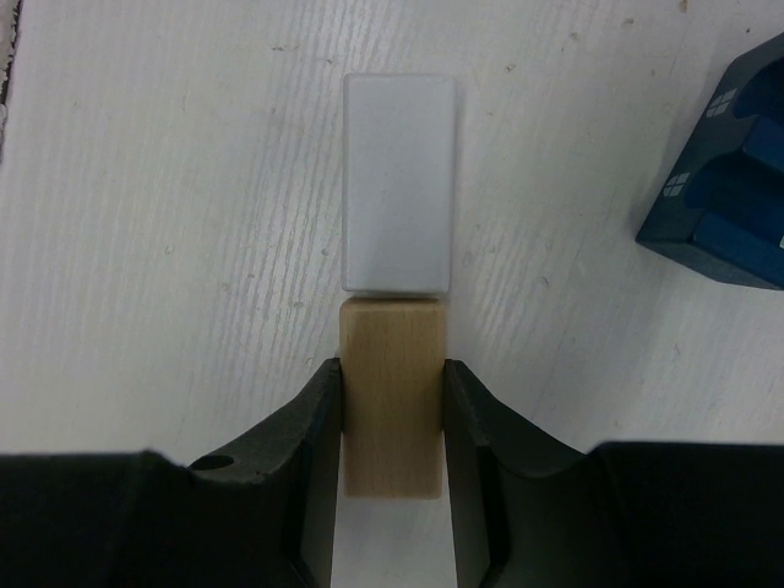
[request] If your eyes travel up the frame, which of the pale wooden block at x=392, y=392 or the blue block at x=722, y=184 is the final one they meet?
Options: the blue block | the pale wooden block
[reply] the blue block
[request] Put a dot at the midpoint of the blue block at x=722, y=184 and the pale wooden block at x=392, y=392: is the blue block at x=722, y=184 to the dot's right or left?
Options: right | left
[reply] right
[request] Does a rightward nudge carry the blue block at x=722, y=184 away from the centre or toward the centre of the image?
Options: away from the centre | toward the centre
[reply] away from the centre
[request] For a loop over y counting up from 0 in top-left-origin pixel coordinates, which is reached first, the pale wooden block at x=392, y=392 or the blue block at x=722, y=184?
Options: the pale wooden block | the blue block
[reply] the blue block
